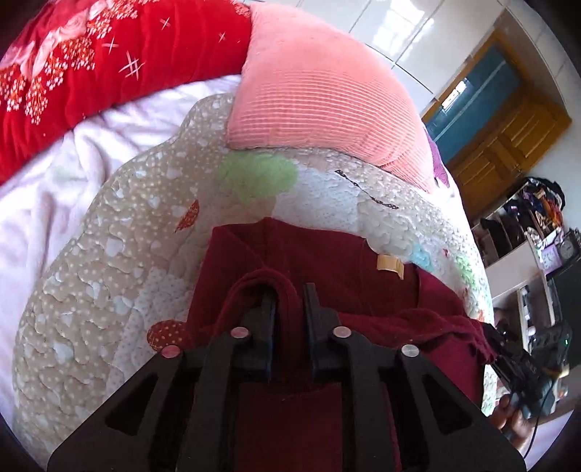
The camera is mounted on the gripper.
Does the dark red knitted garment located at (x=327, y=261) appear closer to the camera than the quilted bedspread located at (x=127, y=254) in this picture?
Nope
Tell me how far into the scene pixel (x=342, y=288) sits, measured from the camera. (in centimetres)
19.0 centimetres
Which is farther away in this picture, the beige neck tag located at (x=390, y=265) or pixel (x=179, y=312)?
The beige neck tag located at (x=390, y=265)
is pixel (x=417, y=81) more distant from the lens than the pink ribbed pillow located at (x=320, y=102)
Yep
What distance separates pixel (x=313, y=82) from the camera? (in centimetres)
21.7 centimetres
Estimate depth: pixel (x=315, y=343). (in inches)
3.0 inches
